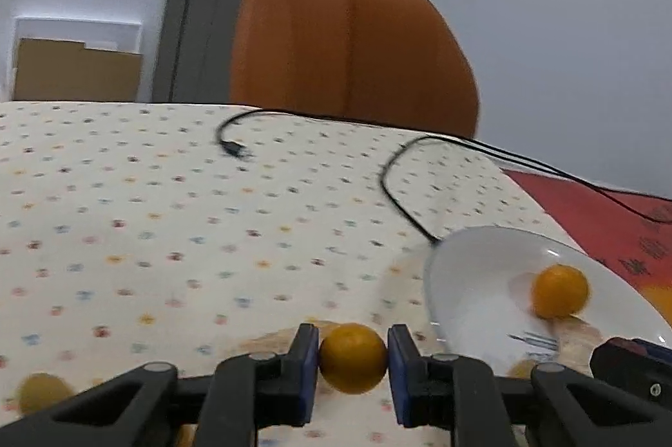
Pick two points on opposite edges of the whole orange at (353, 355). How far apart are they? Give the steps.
True size ≈ 2.1 cm
Edges: (353, 323), (353, 393)
Size in the image = 393 - 323 = 70 px
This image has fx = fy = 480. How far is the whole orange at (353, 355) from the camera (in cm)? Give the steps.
Distance from the camera = focal length × true size / size in the image = 480 × 2.1 / 70 = 14.4 cm
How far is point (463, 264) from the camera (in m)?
0.310
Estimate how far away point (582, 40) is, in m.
1.026
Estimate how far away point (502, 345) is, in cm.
28.7
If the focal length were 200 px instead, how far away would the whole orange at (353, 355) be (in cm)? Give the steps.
Distance from the camera = focal length × true size / size in the image = 200 × 2.1 / 70 = 6.0 cm
